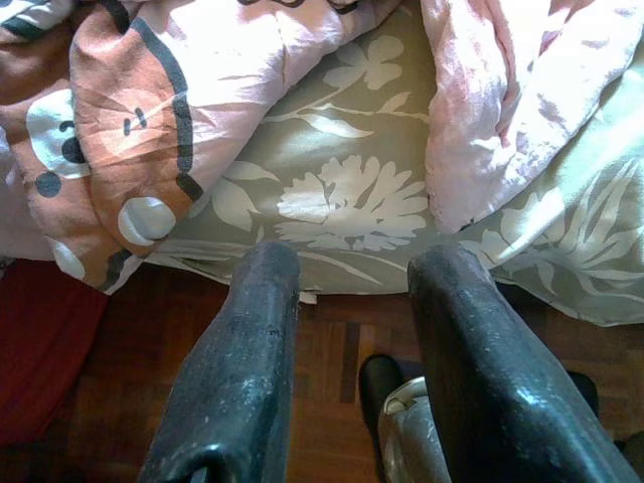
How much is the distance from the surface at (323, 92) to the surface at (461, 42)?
83 mm
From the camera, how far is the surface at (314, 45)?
208 mm
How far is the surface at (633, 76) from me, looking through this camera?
228 mm
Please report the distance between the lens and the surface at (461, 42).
169 mm
